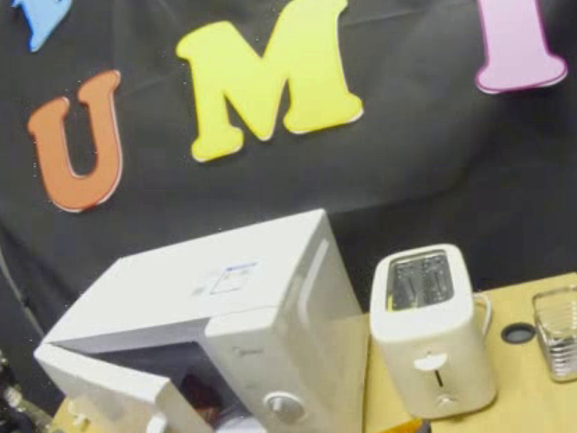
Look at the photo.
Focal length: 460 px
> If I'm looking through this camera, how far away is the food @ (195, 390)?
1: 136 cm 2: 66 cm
2
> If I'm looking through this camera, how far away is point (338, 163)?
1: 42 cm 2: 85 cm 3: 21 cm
2
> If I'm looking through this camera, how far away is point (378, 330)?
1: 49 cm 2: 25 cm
1
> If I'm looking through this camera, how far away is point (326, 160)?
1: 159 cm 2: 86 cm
2
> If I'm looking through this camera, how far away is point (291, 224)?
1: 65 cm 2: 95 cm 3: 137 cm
1
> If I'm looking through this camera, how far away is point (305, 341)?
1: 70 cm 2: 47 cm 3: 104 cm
2
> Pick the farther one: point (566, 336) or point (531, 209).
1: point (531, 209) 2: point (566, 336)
1
